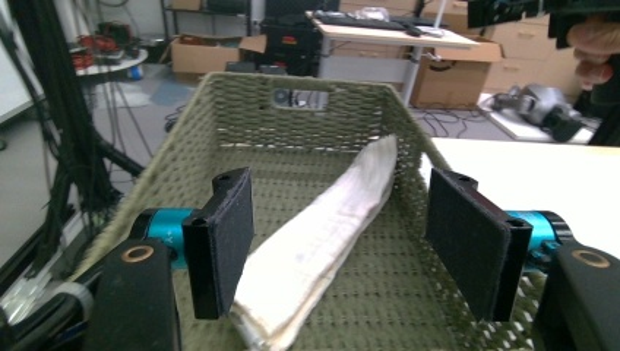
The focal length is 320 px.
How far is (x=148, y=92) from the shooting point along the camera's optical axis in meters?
2.34

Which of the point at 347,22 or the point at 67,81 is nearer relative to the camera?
the point at 67,81

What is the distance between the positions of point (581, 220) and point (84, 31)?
3.22m

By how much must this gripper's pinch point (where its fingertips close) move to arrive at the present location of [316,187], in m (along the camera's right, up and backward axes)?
(0.000, -0.012, -0.314)

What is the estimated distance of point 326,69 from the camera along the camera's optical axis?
196.2 cm

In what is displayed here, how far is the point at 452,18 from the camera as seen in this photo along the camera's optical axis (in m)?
2.39

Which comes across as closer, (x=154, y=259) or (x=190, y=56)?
(x=154, y=259)

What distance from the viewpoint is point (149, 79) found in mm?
2551

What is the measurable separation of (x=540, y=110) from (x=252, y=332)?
9.067 feet

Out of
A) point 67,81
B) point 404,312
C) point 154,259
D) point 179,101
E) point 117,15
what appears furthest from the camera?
point 117,15

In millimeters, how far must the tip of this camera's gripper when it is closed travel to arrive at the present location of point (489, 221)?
51

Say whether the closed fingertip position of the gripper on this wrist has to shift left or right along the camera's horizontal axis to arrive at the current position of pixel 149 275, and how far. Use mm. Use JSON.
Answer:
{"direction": "left", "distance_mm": 40}

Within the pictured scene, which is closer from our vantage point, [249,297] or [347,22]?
[249,297]

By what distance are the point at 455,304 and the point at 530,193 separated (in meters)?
0.31

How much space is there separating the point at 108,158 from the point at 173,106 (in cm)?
109.1

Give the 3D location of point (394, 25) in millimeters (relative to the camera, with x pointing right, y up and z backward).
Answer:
(441, 769, -1632)

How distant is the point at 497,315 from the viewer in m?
0.07

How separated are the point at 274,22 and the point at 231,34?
0.53 metres

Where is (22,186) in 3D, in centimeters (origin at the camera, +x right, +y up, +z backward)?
(-128.3, -5.5, -140.8)

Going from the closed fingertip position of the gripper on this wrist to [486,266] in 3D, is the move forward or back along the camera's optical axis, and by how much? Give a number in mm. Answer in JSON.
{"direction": "back", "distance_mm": 39}

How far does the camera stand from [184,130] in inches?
12.30

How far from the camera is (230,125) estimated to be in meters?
0.47

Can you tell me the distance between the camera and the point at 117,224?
0.19m

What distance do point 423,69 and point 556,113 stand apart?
98.4cm

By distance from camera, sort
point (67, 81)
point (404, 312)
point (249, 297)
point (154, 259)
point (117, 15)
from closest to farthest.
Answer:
point (154, 259) → point (249, 297) → point (404, 312) → point (67, 81) → point (117, 15)

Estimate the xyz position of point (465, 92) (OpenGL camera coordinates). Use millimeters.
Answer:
(1241, 643, -2493)

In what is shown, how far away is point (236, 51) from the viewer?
2.40 metres
